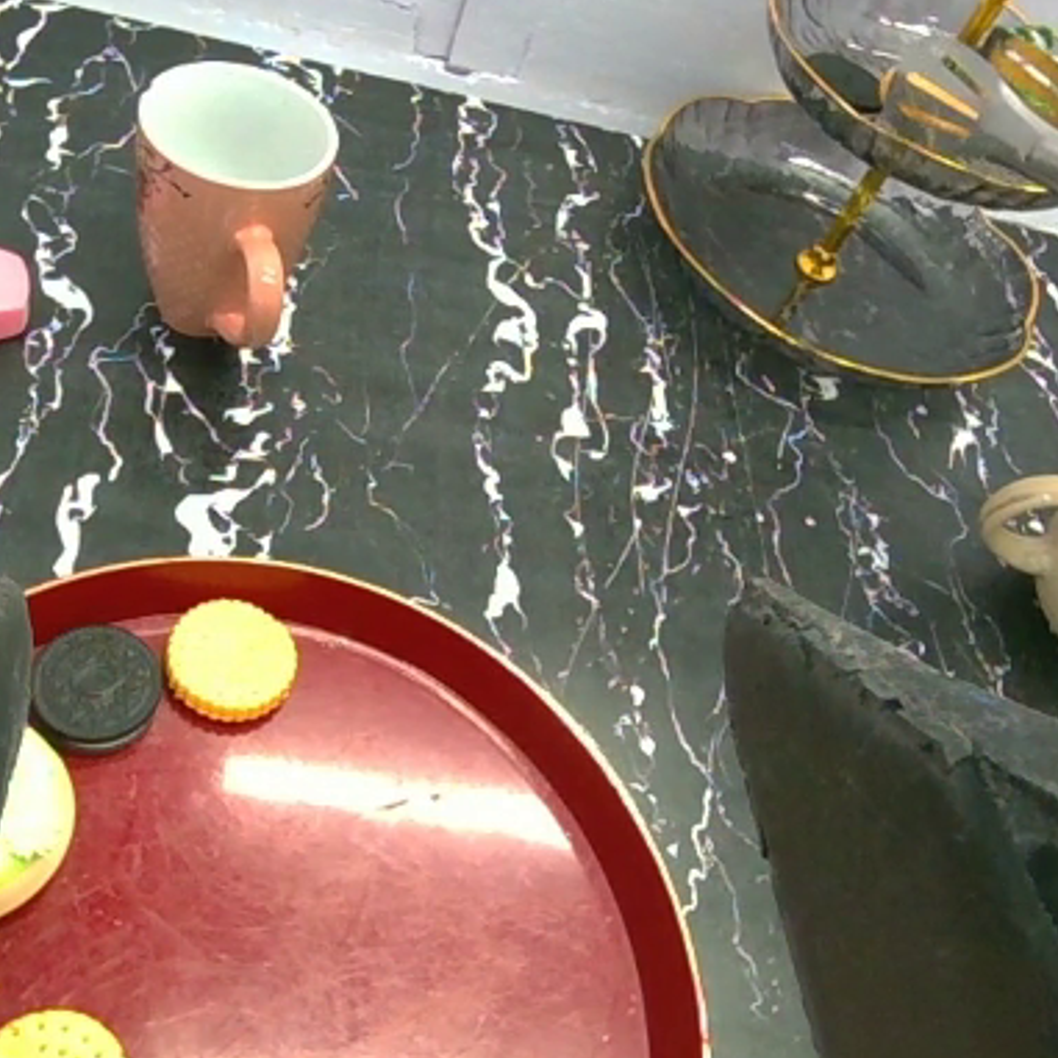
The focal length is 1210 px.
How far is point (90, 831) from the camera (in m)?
0.396
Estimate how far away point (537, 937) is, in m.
0.410
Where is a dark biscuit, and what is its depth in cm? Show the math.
Position in the image: (95, 684)
Edges: (97, 626), (97, 753)
Size in pixels = 753 − 626 = 127 px
Actual size ≈ 4.6 cm
Distance = focal length × actual size / size in pixels = 1210 × 4.6 / 127 = 43.8 cm
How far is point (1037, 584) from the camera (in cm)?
58.2
